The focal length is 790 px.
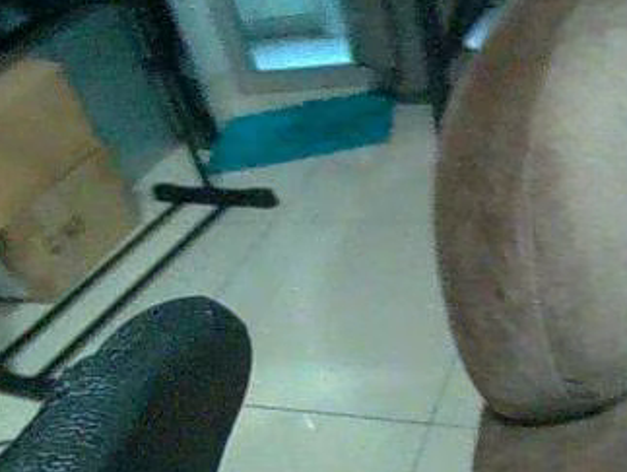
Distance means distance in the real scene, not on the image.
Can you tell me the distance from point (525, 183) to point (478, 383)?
176 mm

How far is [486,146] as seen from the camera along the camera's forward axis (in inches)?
22.88

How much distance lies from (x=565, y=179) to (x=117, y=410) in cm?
53.5

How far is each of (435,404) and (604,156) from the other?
2.254ft

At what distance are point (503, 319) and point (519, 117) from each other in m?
0.151

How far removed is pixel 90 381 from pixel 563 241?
1.726 feet

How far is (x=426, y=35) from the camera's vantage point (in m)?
1.023

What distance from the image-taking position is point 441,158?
0.613 m

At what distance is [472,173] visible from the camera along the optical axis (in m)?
0.581

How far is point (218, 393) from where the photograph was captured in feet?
0.287

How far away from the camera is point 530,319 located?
1.863ft

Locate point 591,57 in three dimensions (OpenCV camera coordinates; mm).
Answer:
(213, -138, 591)

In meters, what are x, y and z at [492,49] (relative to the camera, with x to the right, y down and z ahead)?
(0.145, -0.150, 0.631)

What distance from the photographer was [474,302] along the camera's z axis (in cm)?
58.4

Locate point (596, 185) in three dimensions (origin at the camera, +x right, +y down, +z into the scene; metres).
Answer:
(0.214, -0.039, 0.575)

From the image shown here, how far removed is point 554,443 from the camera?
61.7cm

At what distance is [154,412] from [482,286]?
52.1 centimetres

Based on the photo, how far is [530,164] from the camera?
563mm
